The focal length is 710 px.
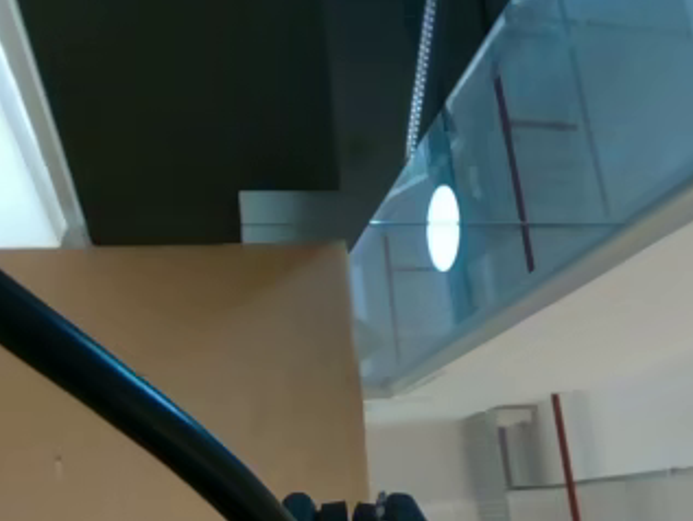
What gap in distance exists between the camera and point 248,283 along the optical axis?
103.8 centimetres

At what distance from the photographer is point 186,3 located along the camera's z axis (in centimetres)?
64.6

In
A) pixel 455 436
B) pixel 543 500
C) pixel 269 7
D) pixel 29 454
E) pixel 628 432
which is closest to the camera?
pixel 269 7

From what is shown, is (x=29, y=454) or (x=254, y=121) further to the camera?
(x=29, y=454)

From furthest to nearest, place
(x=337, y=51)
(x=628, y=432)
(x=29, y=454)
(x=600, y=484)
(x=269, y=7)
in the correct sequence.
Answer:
(x=600, y=484)
(x=628, y=432)
(x=29, y=454)
(x=337, y=51)
(x=269, y=7)

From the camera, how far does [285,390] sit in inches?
39.32

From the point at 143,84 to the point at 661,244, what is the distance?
90.3cm

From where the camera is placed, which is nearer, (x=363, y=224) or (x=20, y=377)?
(x=20, y=377)

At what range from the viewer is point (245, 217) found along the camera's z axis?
108.2 cm

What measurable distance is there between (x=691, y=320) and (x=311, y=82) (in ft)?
4.371

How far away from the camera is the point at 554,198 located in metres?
1.546

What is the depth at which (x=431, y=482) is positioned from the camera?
363.6cm

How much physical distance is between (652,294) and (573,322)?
0.254 metres

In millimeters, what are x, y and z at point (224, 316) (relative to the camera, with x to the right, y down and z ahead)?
(-175, 80, 1017)

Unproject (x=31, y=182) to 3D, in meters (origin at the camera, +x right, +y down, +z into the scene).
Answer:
(-0.366, -0.090, 0.827)

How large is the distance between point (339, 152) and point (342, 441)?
39.8 cm

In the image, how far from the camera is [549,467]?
11.347ft

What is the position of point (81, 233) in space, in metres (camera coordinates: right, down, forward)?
(-0.382, -0.039, 1.027)

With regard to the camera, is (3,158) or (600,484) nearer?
(3,158)

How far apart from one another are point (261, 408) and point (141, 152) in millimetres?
379

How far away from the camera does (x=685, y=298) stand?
60.19 inches

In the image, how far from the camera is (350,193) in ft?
3.481

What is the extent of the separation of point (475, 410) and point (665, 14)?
2537 mm
